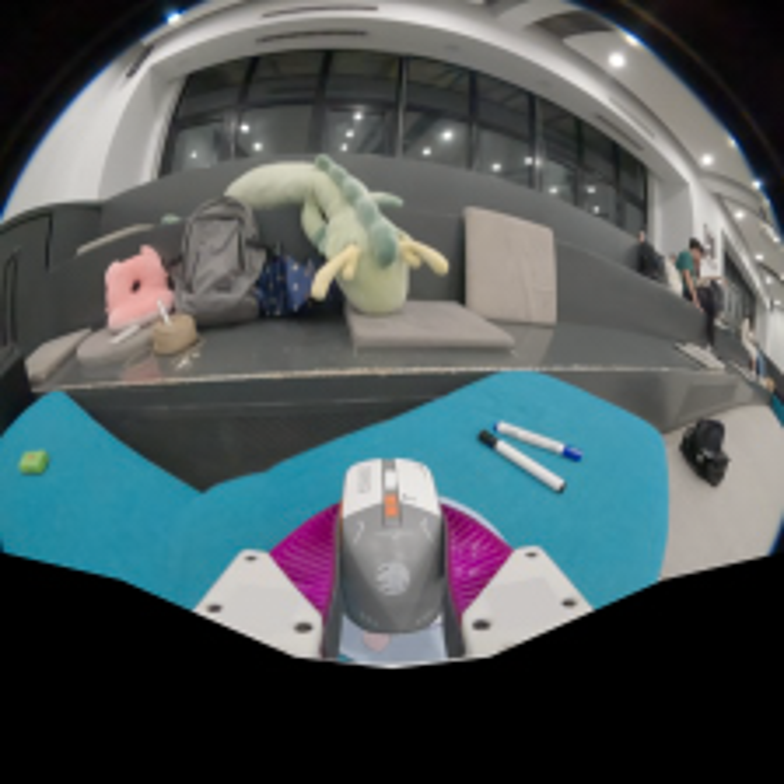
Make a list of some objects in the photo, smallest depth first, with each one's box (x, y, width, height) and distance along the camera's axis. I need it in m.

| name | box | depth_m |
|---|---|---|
| black marker | [480, 430, 87, 64] | 0.399 |
| beige cushion | [154, 315, 46, 42] | 0.649 |
| green dragon plush toy | [228, 154, 220, 161] | 0.776 |
| gray backpack | [168, 196, 98, 130] | 0.794 |
| beige cushion | [346, 301, 168, 49] | 0.861 |
| dark blue bag | [259, 245, 84, 73] | 0.884 |
| beige cushion | [466, 206, 90, 120] | 1.108 |

